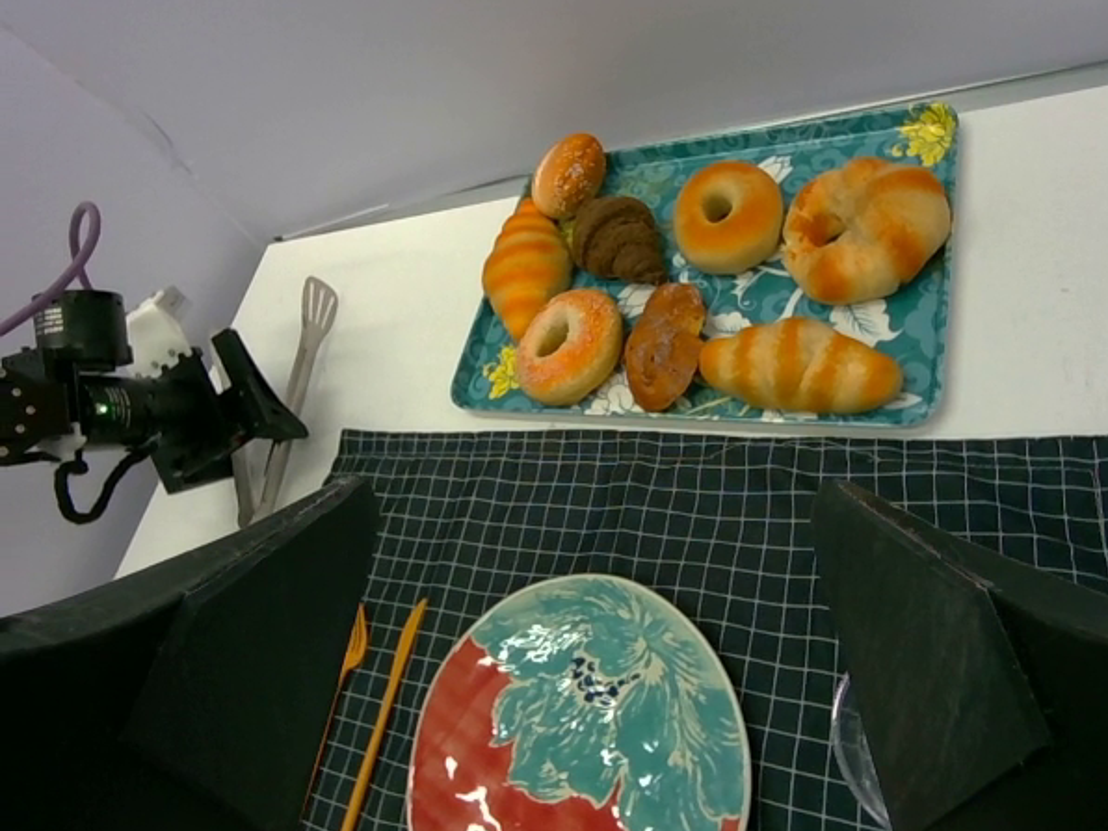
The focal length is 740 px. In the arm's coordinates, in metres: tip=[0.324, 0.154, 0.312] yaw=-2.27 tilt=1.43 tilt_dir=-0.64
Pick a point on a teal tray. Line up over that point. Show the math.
Teal tray: at (902, 324)
Going straight down, the gripper lands at: (849, 709)
Offset right in the picture ≈ 0.075 m
Offset up in the picture ≈ 0.226 m
Picture right, in the arm's axes = (cos(yaw), sin(yaw)) = (cos(-2.27), sin(-2.27)) = (-0.644, -0.765)
Picture up, in the arm's axes = (-sin(yaw), cos(yaw)) = (0.765, -0.644)
Move = offset right × picture right + offset up × picture up = 0.075 × (-0.644, -0.765) + 0.226 × (0.765, -0.644) = (0.125, -0.203) m
New position = tip + move = (0.324, 0.154) + (0.125, -0.203) = (0.449, -0.049) m
Length of the move = √(0.125² + (-0.203)²) = 0.238 m
Lined up before the move (within 0.02 m)? 0.238 ≥ 0.02, so no
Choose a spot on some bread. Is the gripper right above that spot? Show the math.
Bread: at (787, 365)
Going straight down, the gripper lands at: (849, 709)
Offset right in the picture ≈ 0.003 m
Offset up in the picture ≈ 0.196 m
Picture right, in the arm's axes = (cos(yaw), sin(yaw)) = (cos(-2.27), sin(-2.27)) = (-0.644, -0.765)
Picture up, in the arm's axes = (-sin(yaw), cos(yaw)) = (0.765, -0.644)
Move = offset right × picture right + offset up × picture up = 0.003 × (-0.644, -0.765) + 0.196 × (0.765, -0.644) = (0.148, -0.129) m
New position = tip + move = (0.324, 0.154) + (0.148, -0.129) = (0.472, 0.025) m
Length of the move = √(0.148² + (-0.129)²) = 0.196 m
Lined up (within 0.02 m)? 0.196 ≥ 0.02, so no
